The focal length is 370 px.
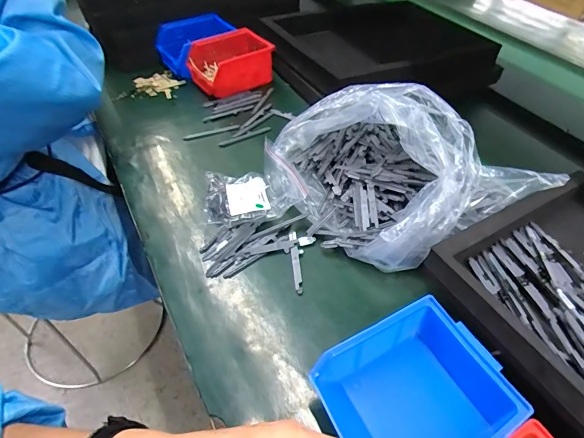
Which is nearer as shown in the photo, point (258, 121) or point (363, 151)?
point (363, 151)

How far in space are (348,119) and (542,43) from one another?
902mm

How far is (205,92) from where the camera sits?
709 millimetres

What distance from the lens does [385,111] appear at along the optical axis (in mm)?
432

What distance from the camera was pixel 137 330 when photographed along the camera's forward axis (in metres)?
1.166

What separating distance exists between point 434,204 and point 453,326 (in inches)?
5.23

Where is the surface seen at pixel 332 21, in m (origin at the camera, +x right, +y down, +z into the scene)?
(0.092, -0.434, 0.802)

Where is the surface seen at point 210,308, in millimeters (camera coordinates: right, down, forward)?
(-88, 98, 413)

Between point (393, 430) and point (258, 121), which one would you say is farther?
point (258, 121)

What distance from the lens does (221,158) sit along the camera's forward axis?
2.076 ft

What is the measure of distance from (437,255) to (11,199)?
2.080 feet

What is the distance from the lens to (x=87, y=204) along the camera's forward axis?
2.276 ft

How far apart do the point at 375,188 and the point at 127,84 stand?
546 millimetres

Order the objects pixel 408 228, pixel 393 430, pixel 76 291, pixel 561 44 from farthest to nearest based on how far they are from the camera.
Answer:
pixel 561 44 → pixel 76 291 → pixel 408 228 → pixel 393 430

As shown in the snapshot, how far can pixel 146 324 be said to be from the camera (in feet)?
3.852

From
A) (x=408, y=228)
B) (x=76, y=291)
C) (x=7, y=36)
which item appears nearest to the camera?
(x=408, y=228)

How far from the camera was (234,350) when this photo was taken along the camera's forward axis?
0.376m

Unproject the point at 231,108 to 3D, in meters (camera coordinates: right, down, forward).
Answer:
(-0.107, -0.200, 0.681)

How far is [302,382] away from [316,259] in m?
0.152

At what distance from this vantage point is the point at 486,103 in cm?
73.7

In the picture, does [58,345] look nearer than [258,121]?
No

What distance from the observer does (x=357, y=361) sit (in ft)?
1.185

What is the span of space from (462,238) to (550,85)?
656 millimetres
